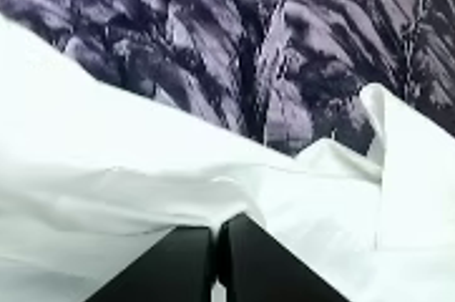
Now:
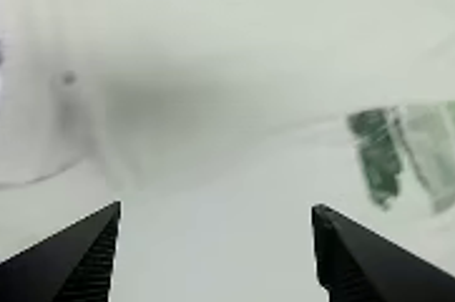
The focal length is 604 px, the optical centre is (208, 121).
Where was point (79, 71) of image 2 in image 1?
out of view
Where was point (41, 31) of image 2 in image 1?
out of view
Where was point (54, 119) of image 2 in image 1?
out of view
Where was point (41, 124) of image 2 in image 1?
out of view
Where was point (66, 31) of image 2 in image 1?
out of view
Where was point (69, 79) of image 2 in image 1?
out of view
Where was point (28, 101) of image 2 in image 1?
out of view
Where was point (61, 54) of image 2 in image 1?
out of view
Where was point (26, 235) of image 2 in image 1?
out of view
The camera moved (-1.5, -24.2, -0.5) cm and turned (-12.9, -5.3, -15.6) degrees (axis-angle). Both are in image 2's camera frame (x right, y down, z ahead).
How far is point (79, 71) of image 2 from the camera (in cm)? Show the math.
Same point in image 1: out of view, so can't triangulate
Depth by eye ≈ 34.3 cm
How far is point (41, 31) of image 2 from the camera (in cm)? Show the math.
Same point in image 1: out of view, so can't triangulate
Depth by eye ≈ 33.1 cm
